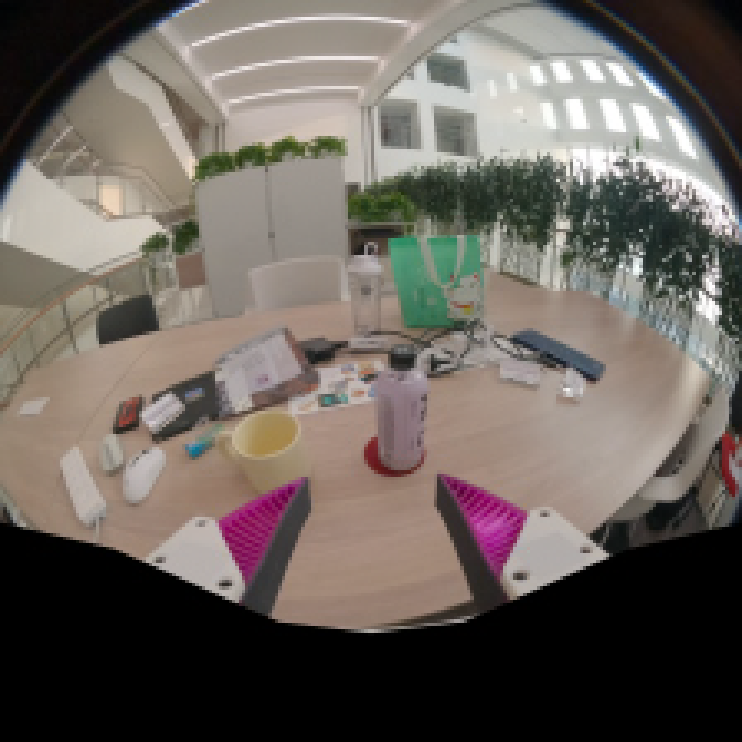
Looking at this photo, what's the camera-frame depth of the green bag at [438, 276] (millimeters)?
753 millimeters
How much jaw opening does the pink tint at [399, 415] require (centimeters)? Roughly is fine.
5 centimeters
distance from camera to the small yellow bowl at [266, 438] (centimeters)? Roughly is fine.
39 centimeters
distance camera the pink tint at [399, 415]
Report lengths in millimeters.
317 millimeters
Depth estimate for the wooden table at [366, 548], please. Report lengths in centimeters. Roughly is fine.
29 centimeters
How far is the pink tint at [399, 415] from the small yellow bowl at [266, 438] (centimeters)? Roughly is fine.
21 centimeters
